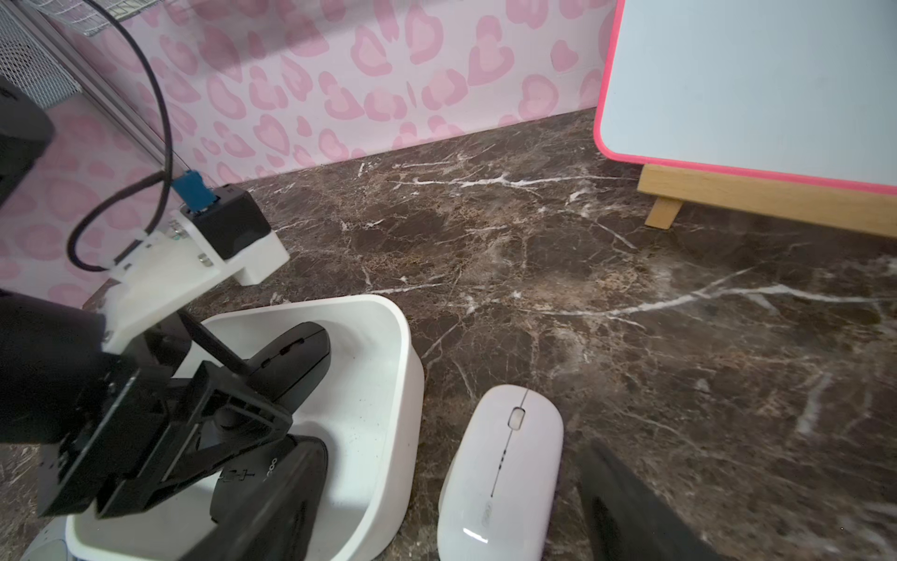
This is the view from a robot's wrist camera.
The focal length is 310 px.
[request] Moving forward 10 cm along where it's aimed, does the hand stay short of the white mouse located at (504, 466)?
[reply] no
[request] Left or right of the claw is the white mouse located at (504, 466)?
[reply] right
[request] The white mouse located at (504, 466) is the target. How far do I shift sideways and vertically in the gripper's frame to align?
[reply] right 3.3 cm, down 8.0 cm
